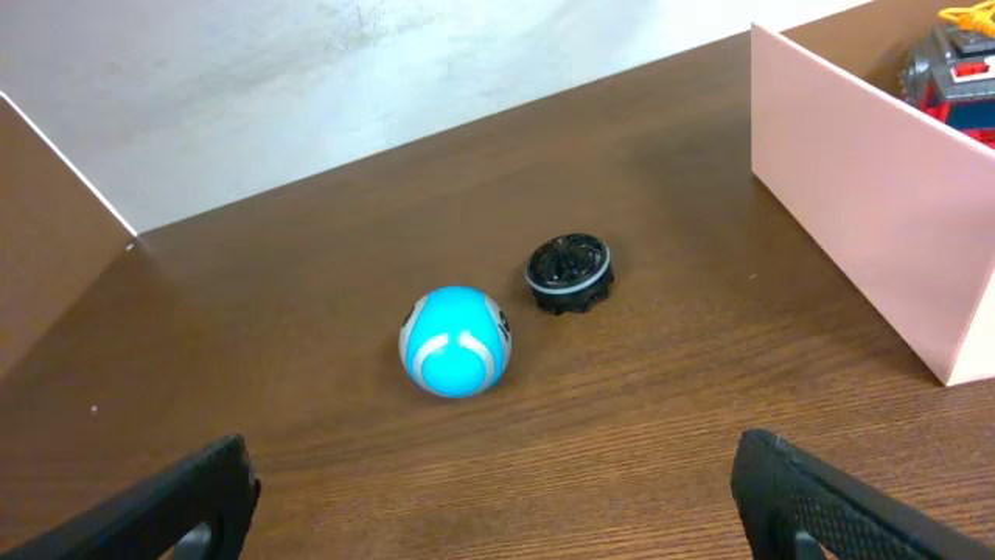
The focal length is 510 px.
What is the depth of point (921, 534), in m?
0.057
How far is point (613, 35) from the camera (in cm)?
52.7
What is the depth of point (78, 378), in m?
0.441
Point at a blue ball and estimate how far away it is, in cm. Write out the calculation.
Location: (454, 343)
Edges: (400, 342), (510, 342)
Size in the image = 510 − 400 = 110 px
Physical size ≈ 5.7 cm
Depth = focal length × physical size ÷ size in the image = 510 × 5.7 ÷ 110 = 26.4 cm
